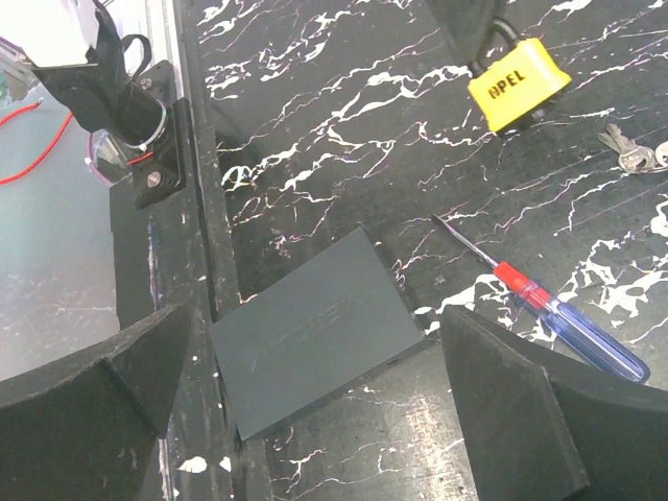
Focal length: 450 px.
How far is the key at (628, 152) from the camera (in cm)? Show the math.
Real size ~ 4.1 cm
Edge pixels: (600, 133), (653, 170)
Apparent size = sqrt((653 - 600)**2 + (170 - 133)**2) = 65 px
Distance = focal length * real size / apparent size = 450 * 4.1 / 65 = 28.4 cm
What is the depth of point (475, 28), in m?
0.27
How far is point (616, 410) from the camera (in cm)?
6.2
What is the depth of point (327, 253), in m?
0.35
